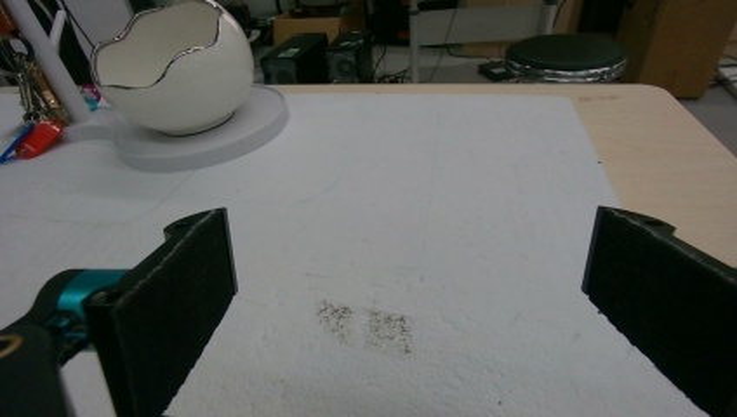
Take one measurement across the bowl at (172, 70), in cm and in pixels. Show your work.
Actual size ≈ 12.8 cm
Opposite edges: (101, 95), (249, 45)
Apparent size = sqrt((249 - 101)^2 + (95 - 45)^2) = 156 px
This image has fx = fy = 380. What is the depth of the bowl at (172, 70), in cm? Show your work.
Distance = focal length * actual size / apparent size = 380 * 12.8 / 156 = 31.2 cm
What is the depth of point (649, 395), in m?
0.15
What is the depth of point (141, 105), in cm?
30.0
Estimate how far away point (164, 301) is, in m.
0.07
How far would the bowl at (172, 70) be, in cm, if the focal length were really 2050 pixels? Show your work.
Distance = focal length * actual size / apparent size = 2050 * 12.8 / 156 = 168.2 cm
